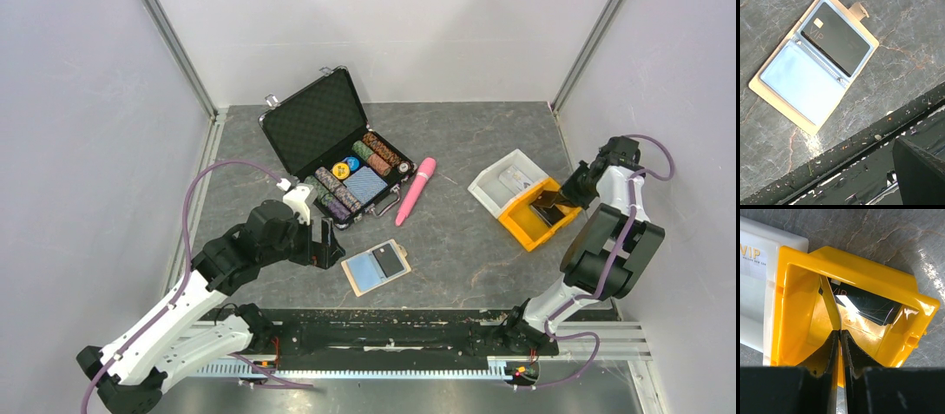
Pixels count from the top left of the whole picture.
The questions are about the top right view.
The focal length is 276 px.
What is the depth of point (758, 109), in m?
0.324
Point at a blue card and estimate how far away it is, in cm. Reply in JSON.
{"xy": [801, 82], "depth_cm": 33.4}
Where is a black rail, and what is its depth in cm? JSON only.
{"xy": [875, 131], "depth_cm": 39.1}
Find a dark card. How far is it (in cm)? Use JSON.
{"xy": [836, 37], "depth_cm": 34.6}
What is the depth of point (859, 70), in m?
0.362
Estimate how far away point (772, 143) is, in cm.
33.2
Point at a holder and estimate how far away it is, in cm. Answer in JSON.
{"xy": [757, 85], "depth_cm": 31.8}
